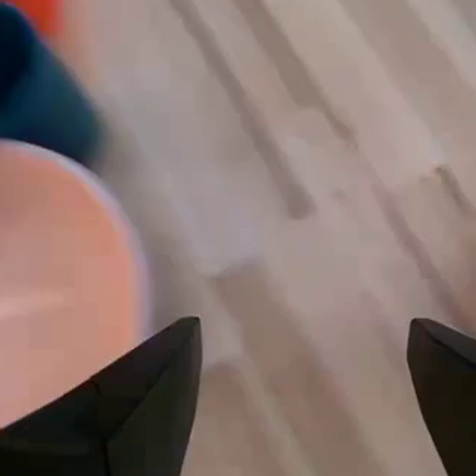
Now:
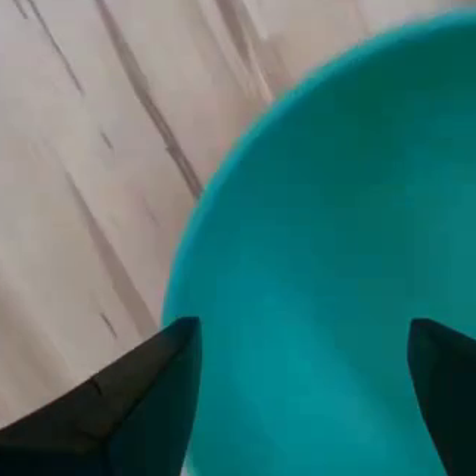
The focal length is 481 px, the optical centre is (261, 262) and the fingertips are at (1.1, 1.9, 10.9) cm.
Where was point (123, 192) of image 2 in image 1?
[402, 302]
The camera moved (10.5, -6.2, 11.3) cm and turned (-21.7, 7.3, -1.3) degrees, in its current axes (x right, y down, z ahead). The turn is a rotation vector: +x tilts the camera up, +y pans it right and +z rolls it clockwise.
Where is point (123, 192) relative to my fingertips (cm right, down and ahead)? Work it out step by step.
In image 1: (402, 302)
Lens distortion: small
Without the rotation = (402, 302) rotated by (21.7, -7.3, 1.3) degrees = (342, 119)
Disparity in x = 342 - 123 = 219 px
Pixels from centre = 342 - 261 = 81 px
Depth = (focal length × move right - pixels from centre × move ahead) / disparity = (481 × 10.5 - 81 × 11.3) / 219 = (5050.5 - 915.3) / 219 = 4135.2 / 219 = 18.9 cm
Right of the camera = (x - centre x) × depth / focal length = (123 - 261) × 18.9 / 481 = -5.4 cm
Down from the camera = (y - centre y) × depth / focal length = (192 - 262) × 18.9 / 481 = -2.8 cm
Offset = (right, down, depth) - fingertips = (-5.4, -2.8, 18.9) - (1.1, 1.9, 10.9) = (-6.5, -4.7, 8.0) cm
Between the fingers? no
